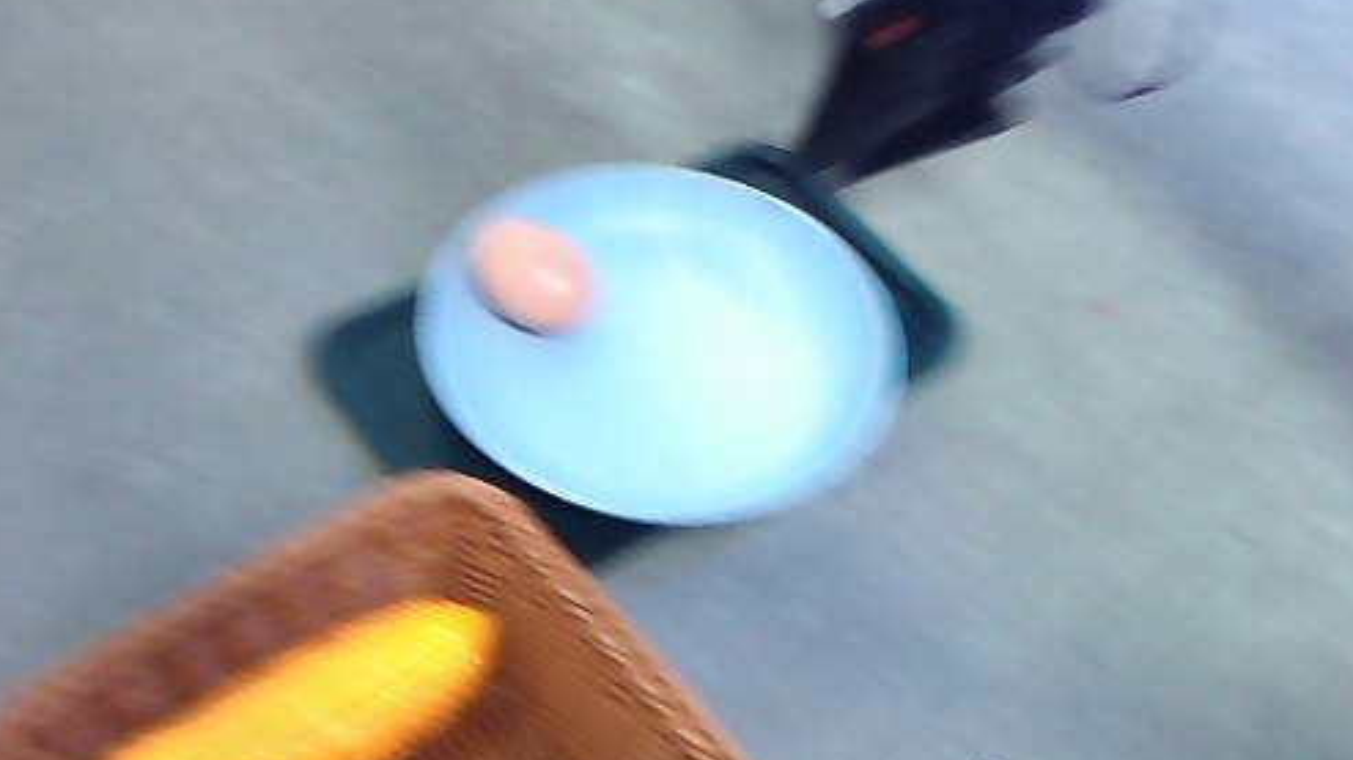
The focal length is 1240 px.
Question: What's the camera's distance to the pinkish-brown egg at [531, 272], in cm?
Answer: 54.7 cm

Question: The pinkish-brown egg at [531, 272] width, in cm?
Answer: 5.9 cm

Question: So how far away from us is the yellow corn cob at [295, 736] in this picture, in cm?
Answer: 40.0 cm

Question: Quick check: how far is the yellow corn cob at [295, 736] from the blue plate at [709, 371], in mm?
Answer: 259 mm

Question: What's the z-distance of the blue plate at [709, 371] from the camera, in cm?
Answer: 57.6 cm

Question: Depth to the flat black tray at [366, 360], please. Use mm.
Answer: 556 mm

